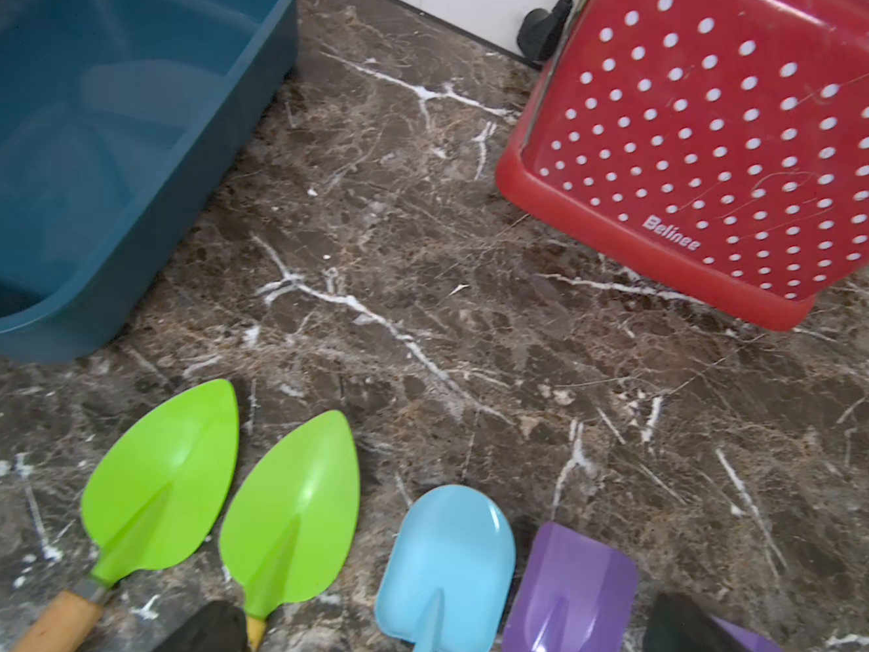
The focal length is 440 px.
After a horizontal flip of the picture, which one should I tell a viewer is the leftmost, the purple shovel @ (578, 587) or the red polka-dot toaster?
A) the red polka-dot toaster
B) the purple shovel
Answer: A
Should I tell a person facing the camera to turn to their right from the red polka-dot toaster to find the purple shovel?
A) no
B) yes
Answer: B
If detections are sorted by top-left-origin y in descending order, which comes first, the purple shovel or the red polka-dot toaster?
A) the purple shovel
B) the red polka-dot toaster
Answer: A
